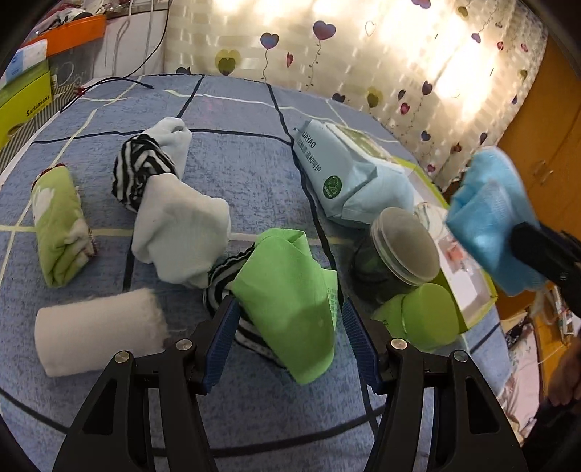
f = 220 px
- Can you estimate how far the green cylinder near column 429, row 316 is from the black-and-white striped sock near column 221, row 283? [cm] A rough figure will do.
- 14 centimetres
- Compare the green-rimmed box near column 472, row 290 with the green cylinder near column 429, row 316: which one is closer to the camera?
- the green cylinder
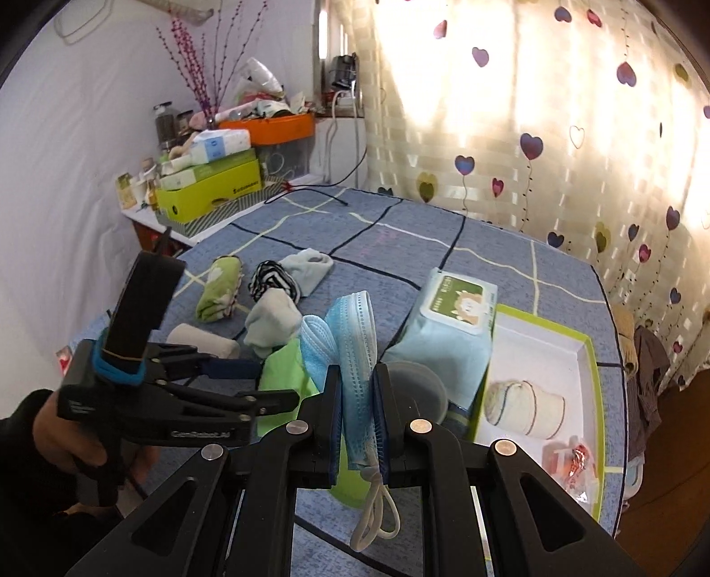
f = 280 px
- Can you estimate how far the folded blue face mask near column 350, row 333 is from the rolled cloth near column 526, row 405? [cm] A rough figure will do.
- 19 centimetres
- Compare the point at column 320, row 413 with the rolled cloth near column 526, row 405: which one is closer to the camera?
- the point at column 320, row 413
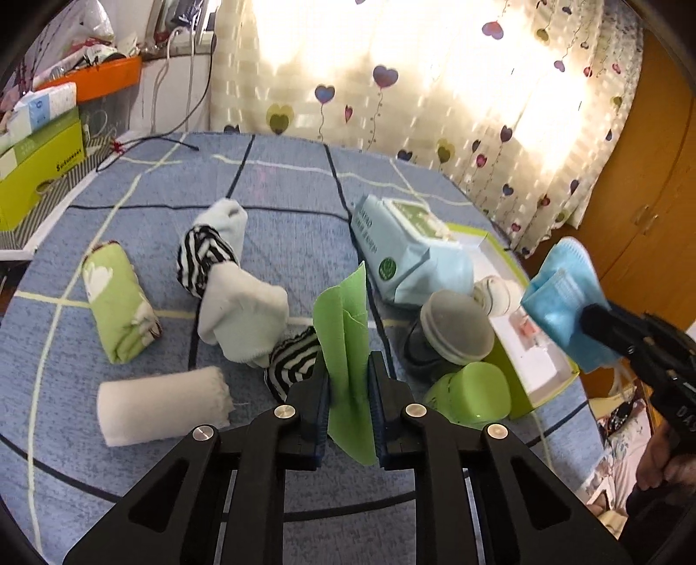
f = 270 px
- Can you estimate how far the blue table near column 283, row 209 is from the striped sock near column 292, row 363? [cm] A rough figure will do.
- 22 centimetres
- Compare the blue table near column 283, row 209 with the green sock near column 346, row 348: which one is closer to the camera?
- the green sock
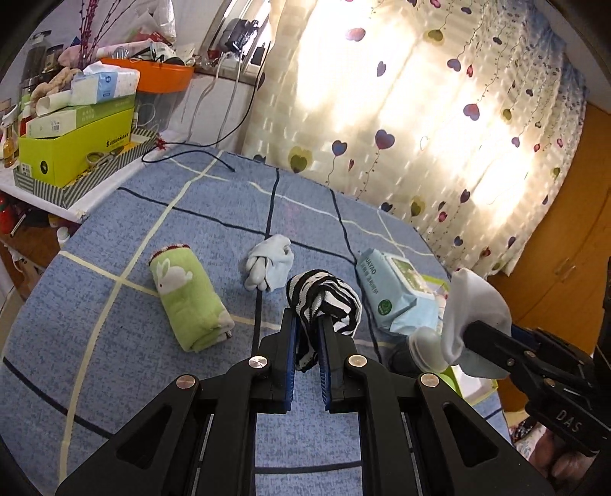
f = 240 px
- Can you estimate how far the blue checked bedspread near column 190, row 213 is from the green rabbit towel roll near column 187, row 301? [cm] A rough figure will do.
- 18 centimetres
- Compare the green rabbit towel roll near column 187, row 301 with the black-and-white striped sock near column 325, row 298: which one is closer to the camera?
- the black-and-white striped sock
